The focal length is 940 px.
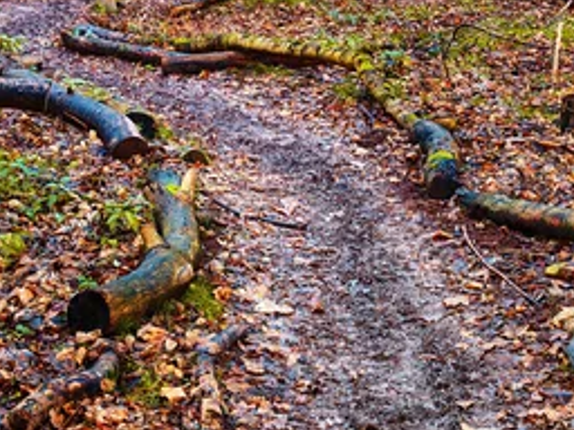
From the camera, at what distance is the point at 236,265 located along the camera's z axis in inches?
295

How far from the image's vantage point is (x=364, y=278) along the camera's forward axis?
7.35m

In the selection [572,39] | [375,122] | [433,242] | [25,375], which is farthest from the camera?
[572,39]

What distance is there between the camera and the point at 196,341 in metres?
6.15

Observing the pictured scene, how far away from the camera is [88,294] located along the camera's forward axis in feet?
19.6

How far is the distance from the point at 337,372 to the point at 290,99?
6.77 meters

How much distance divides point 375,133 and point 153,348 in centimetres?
544

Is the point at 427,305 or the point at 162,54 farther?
the point at 162,54

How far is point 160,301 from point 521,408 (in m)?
2.49

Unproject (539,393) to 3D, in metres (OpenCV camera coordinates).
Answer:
(1.55, 1.10, 5.62)

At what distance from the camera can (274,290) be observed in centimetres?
718

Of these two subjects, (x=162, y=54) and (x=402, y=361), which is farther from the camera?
(x=162, y=54)

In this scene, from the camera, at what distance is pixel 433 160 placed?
905 cm

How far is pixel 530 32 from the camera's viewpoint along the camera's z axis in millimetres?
13856

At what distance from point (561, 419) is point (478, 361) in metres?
0.86

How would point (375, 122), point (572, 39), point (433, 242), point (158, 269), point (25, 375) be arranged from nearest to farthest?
point (25, 375) < point (158, 269) < point (433, 242) < point (375, 122) < point (572, 39)

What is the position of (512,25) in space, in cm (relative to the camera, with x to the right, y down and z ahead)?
(345, -290, 1429)

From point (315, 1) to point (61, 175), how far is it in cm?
999

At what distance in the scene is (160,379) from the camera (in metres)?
5.67

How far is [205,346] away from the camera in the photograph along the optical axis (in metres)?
6.10

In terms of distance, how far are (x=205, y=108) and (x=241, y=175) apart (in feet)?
8.53

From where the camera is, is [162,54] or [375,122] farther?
[162,54]

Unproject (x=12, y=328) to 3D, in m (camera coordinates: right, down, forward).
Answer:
(-1.69, 0.71, 5.94)
